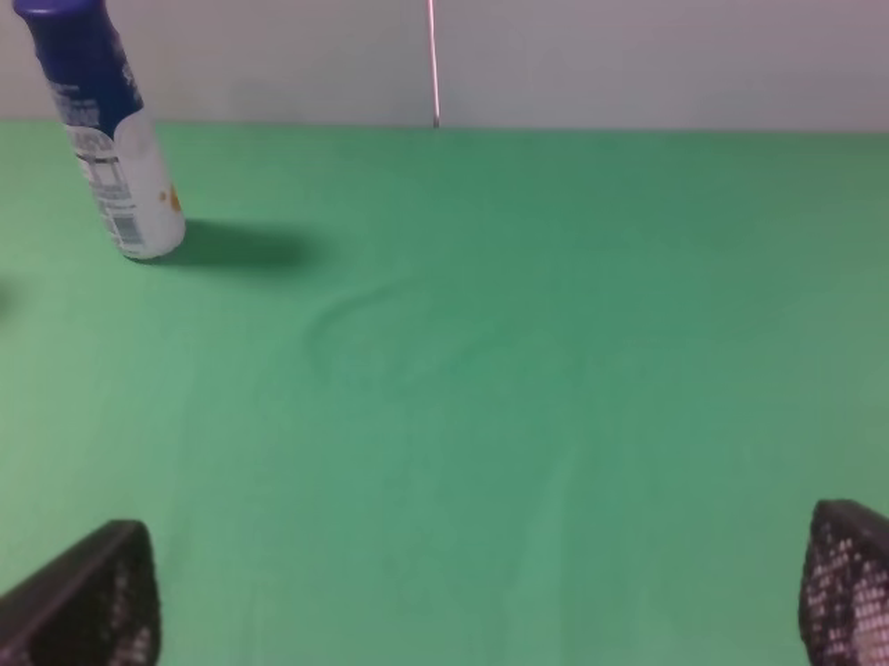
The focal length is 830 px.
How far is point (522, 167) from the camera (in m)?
0.661
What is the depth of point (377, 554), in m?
0.404
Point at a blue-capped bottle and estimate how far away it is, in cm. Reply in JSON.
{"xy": [109, 128], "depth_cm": 52.3}
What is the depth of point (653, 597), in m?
0.382
